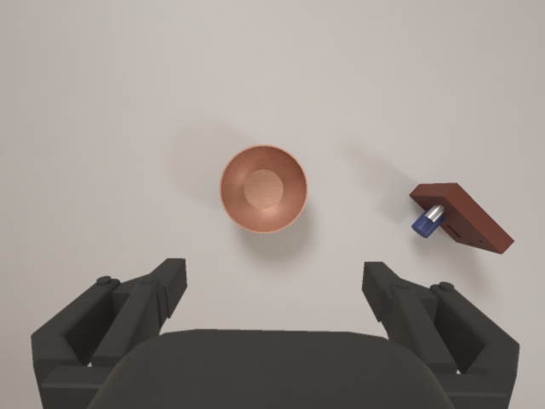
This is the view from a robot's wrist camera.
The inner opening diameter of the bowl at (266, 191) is 96 millimeters.
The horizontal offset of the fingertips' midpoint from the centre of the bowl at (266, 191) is 37 millimeters.
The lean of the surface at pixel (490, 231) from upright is 90 degrees.
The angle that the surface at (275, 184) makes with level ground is 0 degrees.
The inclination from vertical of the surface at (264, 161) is 46 degrees.
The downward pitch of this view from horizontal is 86 degrees.
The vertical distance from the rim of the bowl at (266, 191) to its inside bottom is 44 millimeters.
